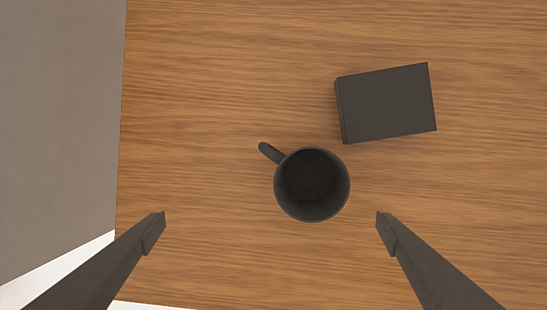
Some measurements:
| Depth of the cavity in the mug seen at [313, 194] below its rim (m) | 0.09 m |
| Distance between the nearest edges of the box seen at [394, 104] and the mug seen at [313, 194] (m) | 0.02 m |
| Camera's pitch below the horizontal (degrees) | 85° |
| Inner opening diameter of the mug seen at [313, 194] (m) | 0.07 m |
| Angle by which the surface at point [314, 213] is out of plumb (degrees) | 2° |
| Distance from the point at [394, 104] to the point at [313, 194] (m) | 0.14 m |
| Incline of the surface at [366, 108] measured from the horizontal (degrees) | 0° |
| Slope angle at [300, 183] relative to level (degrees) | 0° |
